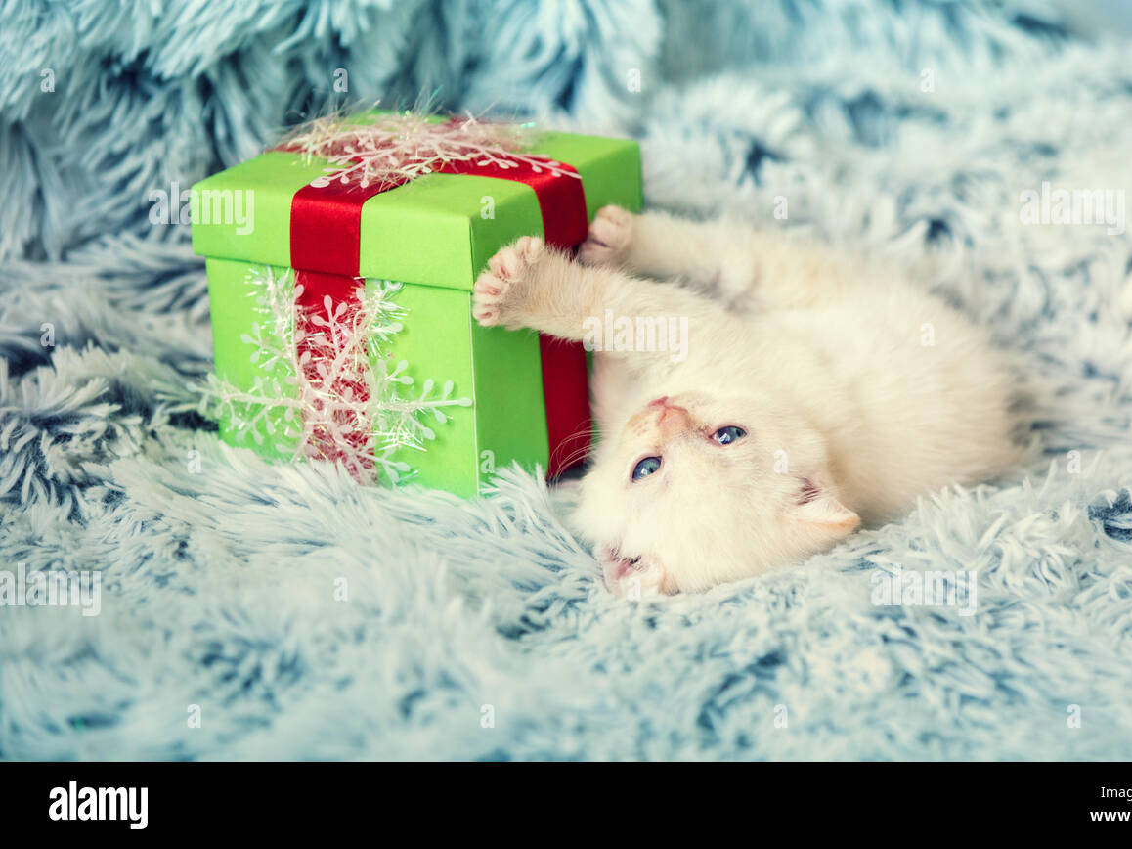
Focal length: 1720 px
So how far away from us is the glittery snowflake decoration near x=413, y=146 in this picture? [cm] 60.3
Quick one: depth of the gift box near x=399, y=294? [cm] 57.1
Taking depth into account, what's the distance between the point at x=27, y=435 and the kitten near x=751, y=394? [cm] 24.7
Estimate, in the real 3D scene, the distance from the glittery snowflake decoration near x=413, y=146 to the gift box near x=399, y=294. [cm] 6.3
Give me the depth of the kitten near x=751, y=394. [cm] 57.5
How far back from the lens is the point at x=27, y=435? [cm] 58.9
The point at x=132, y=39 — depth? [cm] 65.6
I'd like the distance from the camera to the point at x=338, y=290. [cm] 57.8
